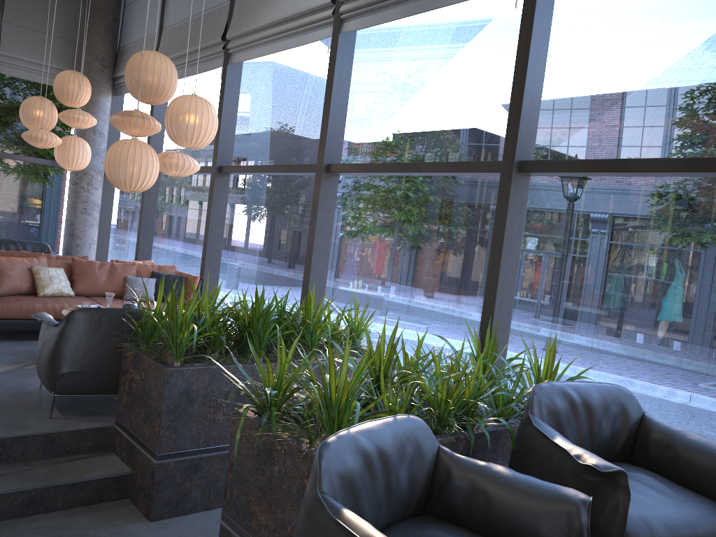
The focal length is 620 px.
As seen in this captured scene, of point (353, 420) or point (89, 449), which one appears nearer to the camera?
point (353, 420)

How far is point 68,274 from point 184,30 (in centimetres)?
348

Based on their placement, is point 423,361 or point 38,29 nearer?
point 423,361

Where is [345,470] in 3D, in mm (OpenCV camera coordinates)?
(-43, 667, 2043)

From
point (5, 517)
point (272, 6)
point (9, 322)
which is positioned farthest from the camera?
point (272, 6)

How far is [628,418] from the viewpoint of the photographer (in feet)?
10.4

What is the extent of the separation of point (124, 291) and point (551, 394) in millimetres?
5376

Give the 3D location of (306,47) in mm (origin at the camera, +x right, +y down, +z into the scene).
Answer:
(-517, -2219, 6238)

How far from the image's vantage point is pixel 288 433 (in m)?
2.51

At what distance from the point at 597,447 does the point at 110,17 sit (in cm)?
955

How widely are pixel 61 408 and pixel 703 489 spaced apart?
388 centimetres

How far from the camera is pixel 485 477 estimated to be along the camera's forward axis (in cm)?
238

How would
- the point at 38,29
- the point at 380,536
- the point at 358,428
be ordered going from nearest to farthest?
1. the point at 380,536
2. the point at 358,428
3. the point at 38,29

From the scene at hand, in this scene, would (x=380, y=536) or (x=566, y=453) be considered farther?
(x=566, y=453)

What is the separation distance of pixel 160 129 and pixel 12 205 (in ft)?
44.5

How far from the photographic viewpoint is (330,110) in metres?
5.55

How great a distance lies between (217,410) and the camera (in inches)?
148

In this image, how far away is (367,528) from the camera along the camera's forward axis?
1.78 metres

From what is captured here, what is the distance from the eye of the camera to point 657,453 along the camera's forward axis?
3065 millimetres

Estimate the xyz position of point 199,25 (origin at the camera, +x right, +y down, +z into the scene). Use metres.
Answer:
(-1.97, -3.02, 7.70)

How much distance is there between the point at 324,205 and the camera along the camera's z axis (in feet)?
18.5

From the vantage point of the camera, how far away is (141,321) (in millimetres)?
3755

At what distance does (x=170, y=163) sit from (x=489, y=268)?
326cm
